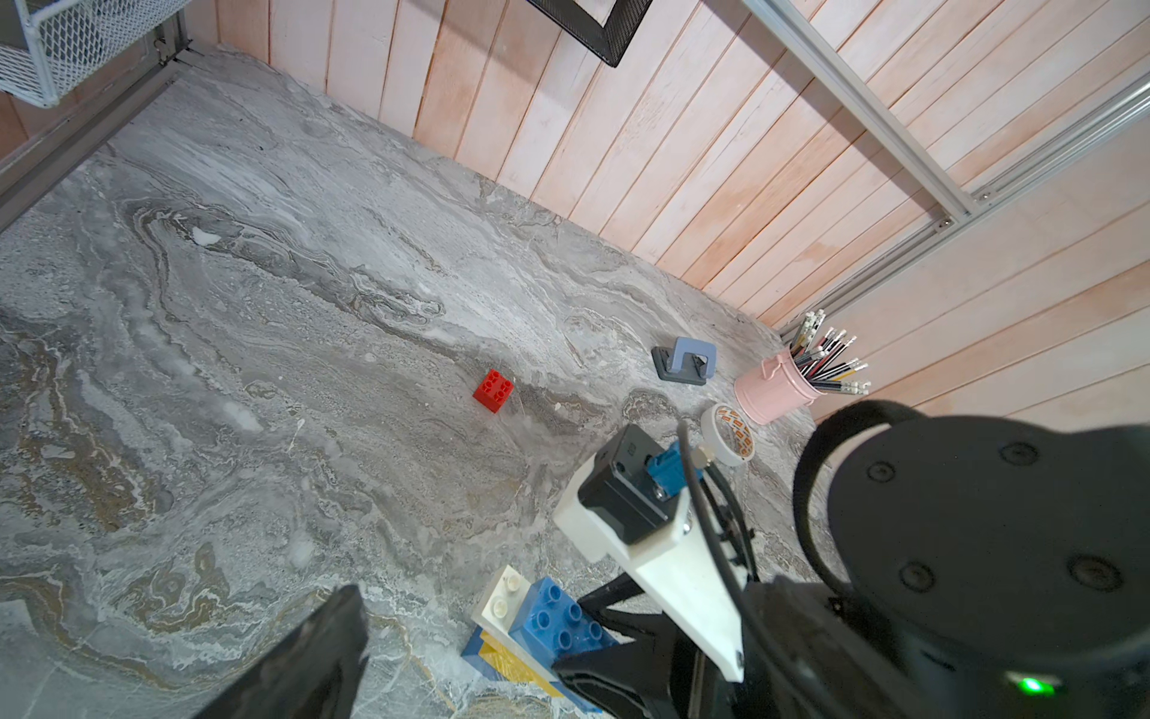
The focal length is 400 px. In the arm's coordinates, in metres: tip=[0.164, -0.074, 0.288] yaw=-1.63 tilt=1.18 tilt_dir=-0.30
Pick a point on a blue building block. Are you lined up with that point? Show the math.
Blue building block: at (540, 623)
Where the gripper would land if lowered straight down: (370, 660)
Error right in the image ≈ 0.063 m
Error up in the image ≈ 0.012 m
Image right, in the arm's axes = (cos(yaw), sin(yaw)) = (cos(-1.63), sin(-1.63)) = (-0.059, -0.998)
Image up, in the arm's axes = (-sin(yaw), cos(yaw)) = (0.998, -0.059)
Move = error right × image right + error up × image up = 0.063 × (-0.059, -0.998) + 0.012 × (0.998, -0.059) = (0.008, -0.064) m
New position = tip + move = (0.164, -0.074) + (0.008, -0.064) = (0.172, -0.138) m
Length of the move = √(0.008² + (-0.064)²) = 0.064 m
Lined up (within 0.02 m)? 0.064 ≥ 0.02, so no
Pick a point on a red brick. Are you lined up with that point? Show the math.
Red brick: at (493, 391)
Where the gripper would land if lowered straight down: (370, 660)
Error right in the image ≈ 0.060 m
Error up in the image ≈ 0.225 m
Image right, in the arm's axes = (cos(yaw), sin(yaw)) = (cos(-1.63), sin(-1.63)) = (-0.059, -0.998)
Image up, in the arm's axes = (-sin(yaw), cos(yaw)) = (0.998, -0.059)
Move = error right × image right + error up × image up = 0.060 × (-0.059, -0.998) + 0.225 × (0.998, -0.059) = (0.221, -0.073) m
New position = tip + move = (0.164, -0.074) + (0.221, -0.073) = (0.385, -0.147) m
Length of the move = √(0.221² + (-0.073)²) = 0.233 m
Lined up (within 0.02 m)? 0.233 ≥ 0.02, so no
